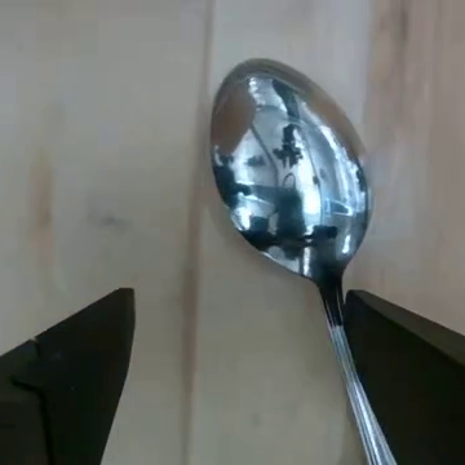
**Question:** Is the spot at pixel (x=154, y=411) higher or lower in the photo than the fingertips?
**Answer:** lower

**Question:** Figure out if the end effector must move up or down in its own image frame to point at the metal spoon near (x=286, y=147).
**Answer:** up

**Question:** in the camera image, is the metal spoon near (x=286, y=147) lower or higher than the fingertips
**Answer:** higher

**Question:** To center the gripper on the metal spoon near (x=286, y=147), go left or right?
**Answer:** right

